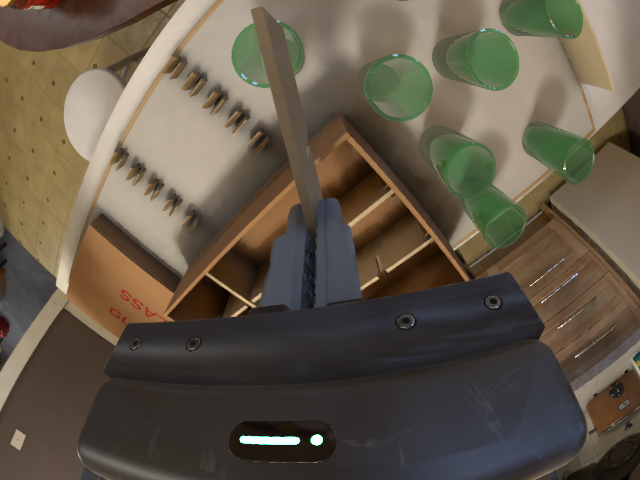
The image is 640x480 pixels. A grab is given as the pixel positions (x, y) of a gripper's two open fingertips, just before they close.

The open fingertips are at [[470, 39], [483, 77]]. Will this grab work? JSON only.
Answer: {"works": false, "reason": "too_narrow"}

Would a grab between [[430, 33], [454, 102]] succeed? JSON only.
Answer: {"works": false, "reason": "slips"}

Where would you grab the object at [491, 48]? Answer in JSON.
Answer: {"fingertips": [[470, 18], [477, 99]]}

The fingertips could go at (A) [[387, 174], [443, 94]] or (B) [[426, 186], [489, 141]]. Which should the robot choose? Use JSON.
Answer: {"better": "B", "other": "misses"}

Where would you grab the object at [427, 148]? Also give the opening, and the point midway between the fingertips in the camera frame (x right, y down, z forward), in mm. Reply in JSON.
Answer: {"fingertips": [[433, 189], [478, 128]], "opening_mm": 72, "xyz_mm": [123, -73, 236]}

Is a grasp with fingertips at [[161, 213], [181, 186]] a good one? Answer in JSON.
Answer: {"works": true}

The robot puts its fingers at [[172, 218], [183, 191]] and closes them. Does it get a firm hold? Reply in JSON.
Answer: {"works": true}

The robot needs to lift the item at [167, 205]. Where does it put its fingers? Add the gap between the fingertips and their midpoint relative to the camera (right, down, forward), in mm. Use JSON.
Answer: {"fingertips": [[167, 213], [181, 191]], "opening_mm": 39, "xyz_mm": [-174, -44, 315]}

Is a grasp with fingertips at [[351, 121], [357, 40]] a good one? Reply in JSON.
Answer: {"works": false, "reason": "slips"}

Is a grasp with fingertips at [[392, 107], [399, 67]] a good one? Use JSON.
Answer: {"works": false, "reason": "too_narrow"}

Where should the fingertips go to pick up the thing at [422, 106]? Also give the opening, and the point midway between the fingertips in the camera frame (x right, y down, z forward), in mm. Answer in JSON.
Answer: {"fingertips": [[380, 127], [400, 44]], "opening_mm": 72, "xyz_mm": [56, -122, 204]}

